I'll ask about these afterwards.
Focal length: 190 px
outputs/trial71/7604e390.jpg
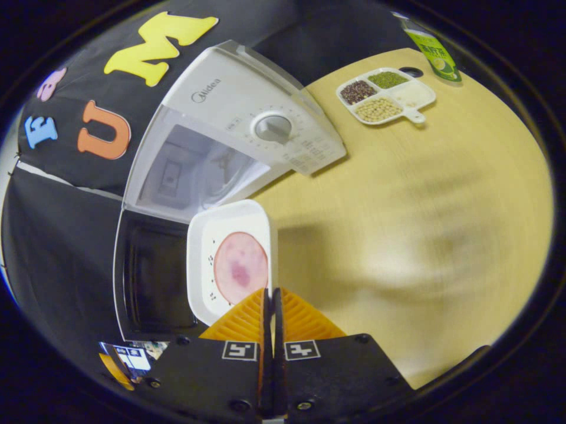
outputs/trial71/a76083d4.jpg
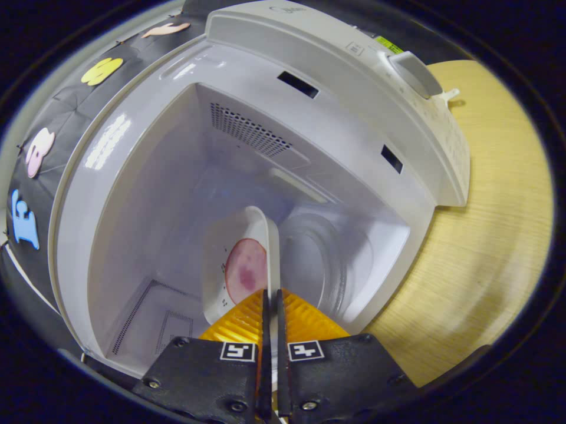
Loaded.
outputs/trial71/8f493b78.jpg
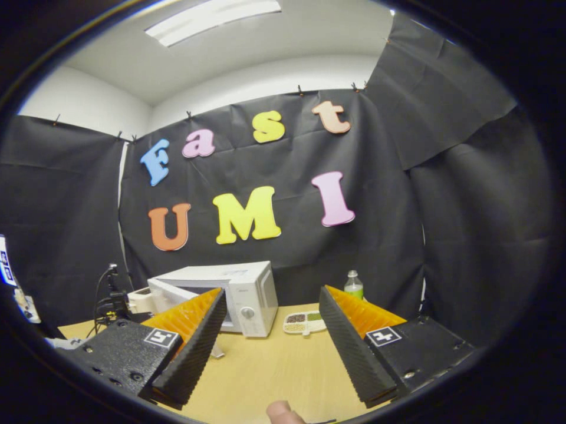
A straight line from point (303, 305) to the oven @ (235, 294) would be 40.7 cm long.
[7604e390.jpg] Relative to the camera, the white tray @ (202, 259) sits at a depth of 23.1 cm.
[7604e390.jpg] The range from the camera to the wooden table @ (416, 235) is 17.6 cm.
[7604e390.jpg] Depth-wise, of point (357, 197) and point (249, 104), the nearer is point (249, 104).
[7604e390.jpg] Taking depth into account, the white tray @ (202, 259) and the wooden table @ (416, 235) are 27.5 cm apart.
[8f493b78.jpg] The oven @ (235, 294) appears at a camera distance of 49.6 cm.
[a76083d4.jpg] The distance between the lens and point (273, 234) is 14.5 cm.
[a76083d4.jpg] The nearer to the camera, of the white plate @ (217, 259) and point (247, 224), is point (247, 224).
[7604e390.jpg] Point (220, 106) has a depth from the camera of 14.7 cm.
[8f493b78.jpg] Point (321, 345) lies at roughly 40.3 cm from the camera.
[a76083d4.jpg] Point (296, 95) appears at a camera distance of 7.8 cm.
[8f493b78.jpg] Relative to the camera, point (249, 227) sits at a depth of 93.3 cm.
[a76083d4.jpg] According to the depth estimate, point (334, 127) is 8.7 cm from the camera.
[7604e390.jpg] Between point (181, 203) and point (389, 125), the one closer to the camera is point (389, 125).
